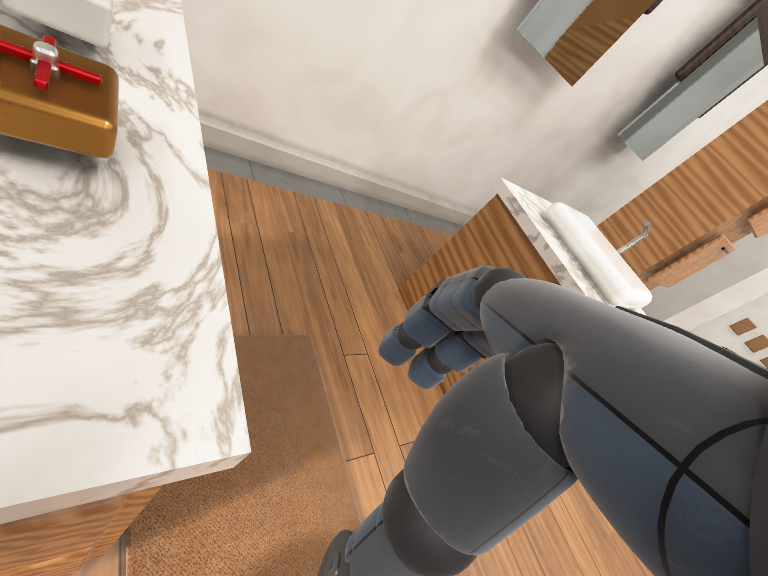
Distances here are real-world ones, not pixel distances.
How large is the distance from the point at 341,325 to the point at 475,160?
180.1 centimetres

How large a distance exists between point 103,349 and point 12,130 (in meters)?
0.23

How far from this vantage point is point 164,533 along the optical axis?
87.9cm

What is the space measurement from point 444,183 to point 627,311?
2917 mm

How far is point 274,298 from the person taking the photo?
1.53m

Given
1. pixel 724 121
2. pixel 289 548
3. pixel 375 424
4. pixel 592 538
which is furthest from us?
pixel 724 121

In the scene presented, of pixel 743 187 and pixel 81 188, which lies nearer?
pixel 81 188

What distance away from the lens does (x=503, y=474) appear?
65mm

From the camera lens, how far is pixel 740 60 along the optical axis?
8.352ft

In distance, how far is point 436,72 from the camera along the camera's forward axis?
80.57 inches

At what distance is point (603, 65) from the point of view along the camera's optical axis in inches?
94.82

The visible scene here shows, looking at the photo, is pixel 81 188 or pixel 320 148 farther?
pixel 320 148

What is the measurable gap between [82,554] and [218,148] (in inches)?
70.38

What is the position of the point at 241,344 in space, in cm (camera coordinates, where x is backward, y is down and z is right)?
(-128.6, 19.9, -50.2)

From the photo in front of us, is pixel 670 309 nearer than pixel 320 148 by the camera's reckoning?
No

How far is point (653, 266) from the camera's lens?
2.48m

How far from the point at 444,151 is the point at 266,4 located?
1.40 metres

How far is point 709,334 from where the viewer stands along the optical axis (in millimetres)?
4615

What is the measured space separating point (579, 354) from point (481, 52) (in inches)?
95.81

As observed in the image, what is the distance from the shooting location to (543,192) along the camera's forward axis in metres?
3.43

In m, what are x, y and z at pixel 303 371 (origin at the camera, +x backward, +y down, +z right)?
(-1.369, 0.313, -0.302)

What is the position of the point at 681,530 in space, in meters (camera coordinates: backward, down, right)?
(-0.042, 0.028, 0.034)

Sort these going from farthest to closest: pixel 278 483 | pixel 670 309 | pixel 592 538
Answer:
pixel 670 309 → pixel 592 538 → pixel 278 483
